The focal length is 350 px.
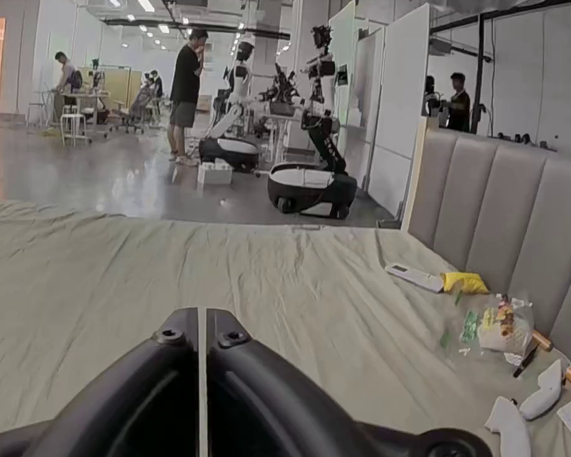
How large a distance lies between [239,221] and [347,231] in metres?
1.53

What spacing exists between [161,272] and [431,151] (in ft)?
2.77

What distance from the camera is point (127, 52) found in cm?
589.1

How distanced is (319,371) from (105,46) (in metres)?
7.40

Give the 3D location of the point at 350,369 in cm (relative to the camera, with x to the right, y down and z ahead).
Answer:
(10.6, 21.5, 52.1)

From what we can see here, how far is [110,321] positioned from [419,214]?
3.061 feet

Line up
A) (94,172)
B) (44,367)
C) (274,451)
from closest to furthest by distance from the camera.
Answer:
(274,451), (44,367), (94,172)

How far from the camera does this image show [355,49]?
363.6 centimetres

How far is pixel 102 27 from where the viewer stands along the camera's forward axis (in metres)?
5.63

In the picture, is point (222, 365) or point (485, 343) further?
point (485, 343)

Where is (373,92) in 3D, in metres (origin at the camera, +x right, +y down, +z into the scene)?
(0.979, -1.382, 3.513)

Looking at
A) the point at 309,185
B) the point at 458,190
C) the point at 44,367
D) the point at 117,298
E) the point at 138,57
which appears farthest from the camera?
the point at 138,57

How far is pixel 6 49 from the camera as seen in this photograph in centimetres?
473.0

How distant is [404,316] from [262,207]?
233.2 cm

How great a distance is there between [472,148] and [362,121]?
3.06m

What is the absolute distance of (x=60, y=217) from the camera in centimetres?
83.8

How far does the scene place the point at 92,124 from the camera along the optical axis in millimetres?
5157

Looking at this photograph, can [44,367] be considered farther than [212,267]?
No

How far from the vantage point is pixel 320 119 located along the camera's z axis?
2601 millimetres

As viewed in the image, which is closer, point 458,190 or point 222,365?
point 222,365

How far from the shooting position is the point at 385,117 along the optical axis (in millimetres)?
3227

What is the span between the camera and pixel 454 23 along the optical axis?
720.6 centimetres

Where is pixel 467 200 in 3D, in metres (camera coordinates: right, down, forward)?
(0.486, -0.053, 0.872)
